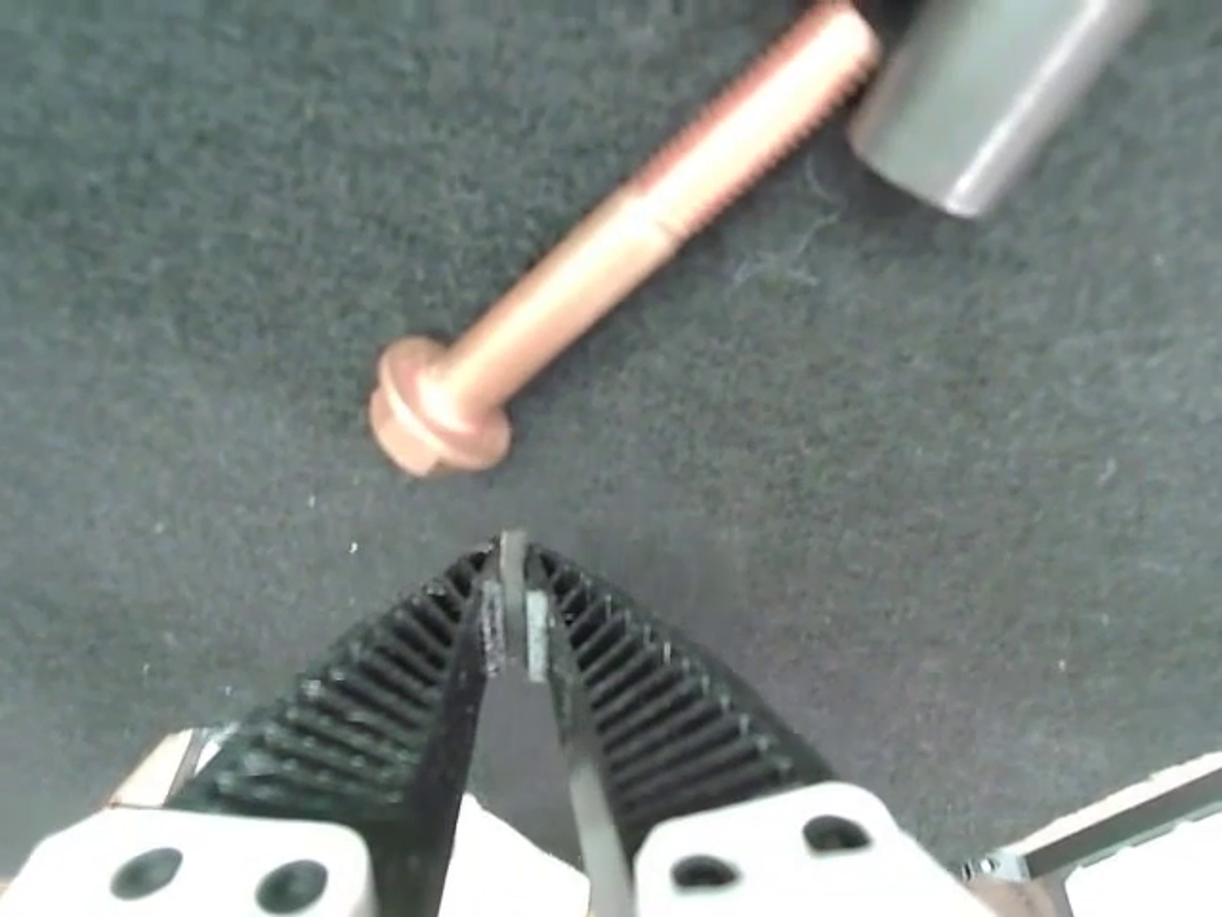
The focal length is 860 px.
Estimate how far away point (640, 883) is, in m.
0.071
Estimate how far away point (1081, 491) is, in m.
0.125
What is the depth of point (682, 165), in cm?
9.8
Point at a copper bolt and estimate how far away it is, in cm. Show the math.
Location: (440, 400)
Edge pixels: (387, 449), (877, 57)
Size in the image = √((877 - 387)² + (449 - 57)²) = 628 px
True size ≈ 7.8 cm
Distance from the camera = focal length · true size / size in the image = 860 · 7.8 / 628 = 10.7 cm
